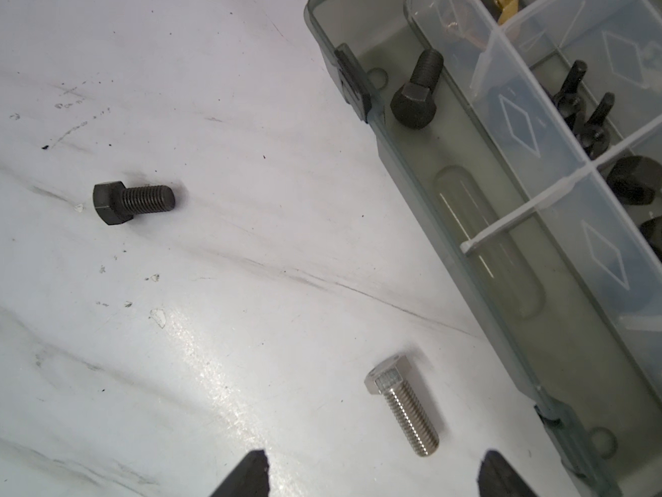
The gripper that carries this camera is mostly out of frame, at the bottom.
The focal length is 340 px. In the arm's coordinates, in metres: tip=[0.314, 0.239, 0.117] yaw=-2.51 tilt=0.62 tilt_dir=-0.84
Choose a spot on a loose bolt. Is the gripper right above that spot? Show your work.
Loose bolt: pixel (131, 200)
Where the gripper would land: (387, 407)
Gap right in the image ≈ -0.158 m
Gap up in the image ≈ 0.114 m
Image right, in the arm's axes = (cos(yaw), sin(yaw)) = (cos(-2.51), sin(-2.51)) = (-0.807, -0.590)
Image up, in the arm's axes = (-sin(yaw), cos(yaw)) = (0.590, -0.807)
Move = gap right · image right + gap up · image up = -0.158 · (-0.807, -0.590) + 0.114 · (0.590, -0.807) = (0.195, 0.001) m
Goal = tip + move = (0.314, 0.239) + (0.195, 0.001) = (0.509, 0.240) m
Length of the move = √(0.195² + 0.001²) = 0.195 m
Lined up (within 0.02 m)? 0.195 ≥ 0.02, so no
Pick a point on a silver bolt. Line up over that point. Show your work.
Silver bolt: pixel (403, 412)
Where the gripper would land: (387, 407)
Gap right in the image ≈ 0.009 m
Gap up in the image ≈ 0.001 m
Image right, in the arm's axes = (cos(yaw), sin(yaw)) = (cos(-2.51), sin(-2.51)) = (-0.807, -0.590)
Image up, in the arm's axes = (-sin(yaw), cos(yaw)) = (0.590, -0.807)
Move = gap right · image right + gap up · image up = 0.009 · (-0.807, -0.590) + 0.001 · (0.590, -0.807) = (-0.007, -0.006) m
Goal = tip + move = (0.314, 0.239) + (-0.007, -0.006) = (0.307, 0.233) m
Length of the move = √((-0.007)² + (-0.006)²) = 0.009 m
Lined up to begin with (within 0.02 m)? 0.009 < 0.02, so yes
